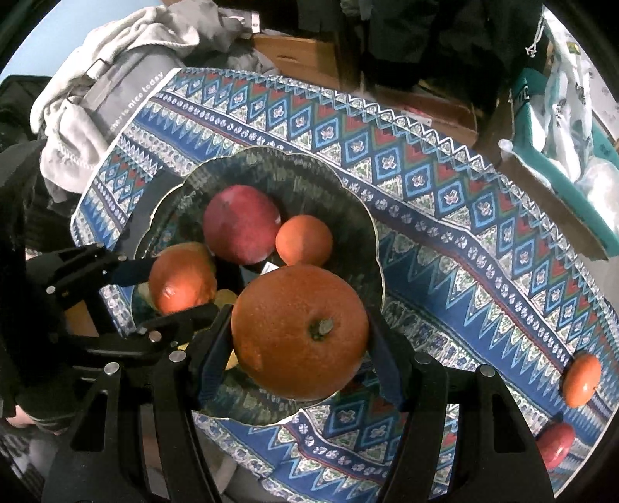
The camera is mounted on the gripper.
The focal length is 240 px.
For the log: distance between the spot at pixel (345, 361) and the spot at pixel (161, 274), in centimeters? 11.9
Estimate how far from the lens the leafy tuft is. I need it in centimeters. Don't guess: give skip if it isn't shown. skip
